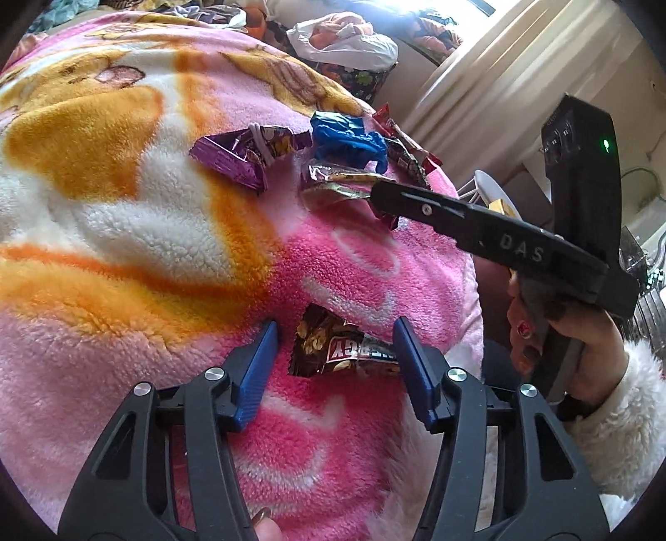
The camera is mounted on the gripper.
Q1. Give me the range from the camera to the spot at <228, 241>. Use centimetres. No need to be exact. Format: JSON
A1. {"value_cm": 11}

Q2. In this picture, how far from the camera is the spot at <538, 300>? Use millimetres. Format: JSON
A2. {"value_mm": 118}

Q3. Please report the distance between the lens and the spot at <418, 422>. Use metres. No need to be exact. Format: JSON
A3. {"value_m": 0.11}

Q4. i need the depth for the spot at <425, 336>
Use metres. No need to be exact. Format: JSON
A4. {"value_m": 0.14}

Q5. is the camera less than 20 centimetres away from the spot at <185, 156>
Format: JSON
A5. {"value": true}

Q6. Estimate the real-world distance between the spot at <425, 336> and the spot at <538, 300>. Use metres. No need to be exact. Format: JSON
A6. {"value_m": 0.08}

